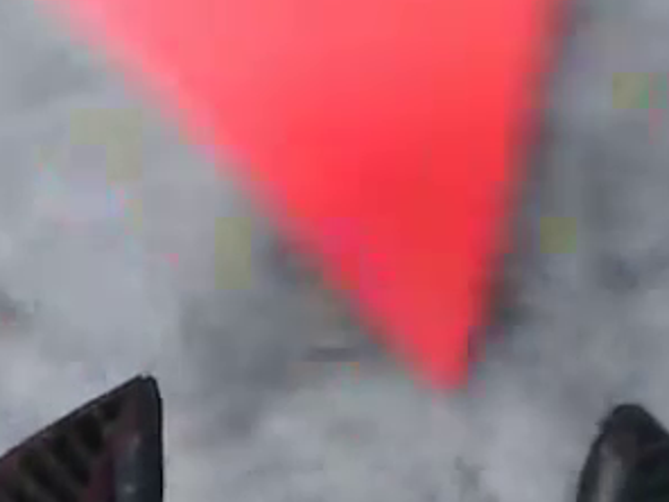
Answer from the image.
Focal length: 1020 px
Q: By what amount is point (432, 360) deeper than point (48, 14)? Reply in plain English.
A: Point (432, 360) sits 0.8 inches further back.
